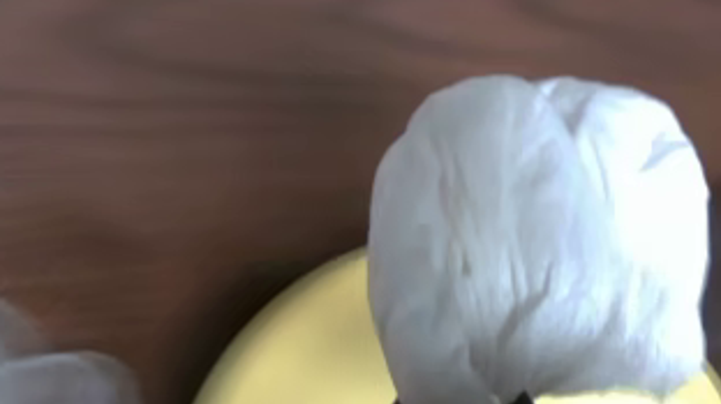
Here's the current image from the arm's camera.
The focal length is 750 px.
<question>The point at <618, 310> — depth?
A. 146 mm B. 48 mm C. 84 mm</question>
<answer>C.</answer>
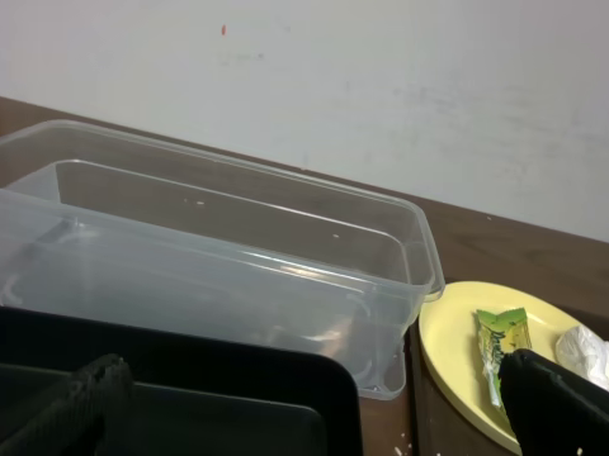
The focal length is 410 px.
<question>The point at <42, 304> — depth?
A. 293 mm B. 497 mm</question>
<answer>A.</answer>
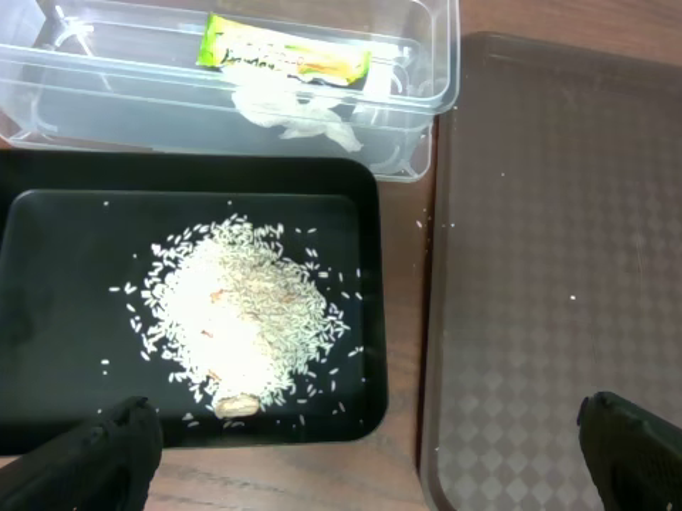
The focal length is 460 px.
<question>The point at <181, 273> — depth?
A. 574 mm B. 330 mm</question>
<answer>B.</answer>
